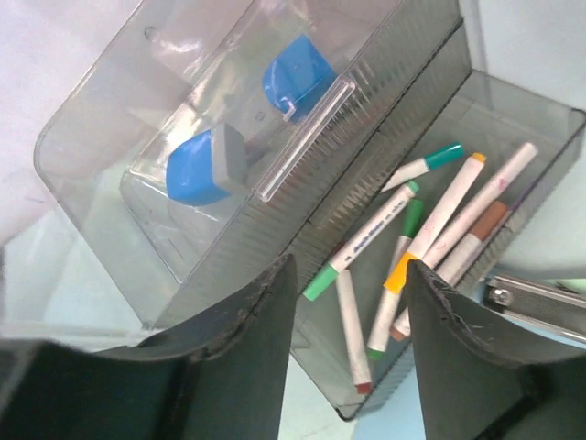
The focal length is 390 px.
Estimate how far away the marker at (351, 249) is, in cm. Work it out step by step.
Physical size ≈ 12.0 cm
Edges: (305, 296), (416, 184)
Apparent size = sqrt((416 - 305)^2 + (296 - 184)^2) = 158 px
Depth = focal length * physical size / apparent size = 390 * 12.0 / 158 = 29.6 cm
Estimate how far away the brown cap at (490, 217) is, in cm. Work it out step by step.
Physical size ≈ 3.1 cm
Edges: (476, 236), (502, 202)
Apparent size = sqrt((502 - 476)^2 + (236 - 202)^2) = 43 px
Depth = focal length * physical size / apparent size = 390 * 3.1 / 43 = 28.1 cm
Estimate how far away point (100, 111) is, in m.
0.274
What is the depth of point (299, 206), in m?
0.219
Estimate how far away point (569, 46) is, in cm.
31.1
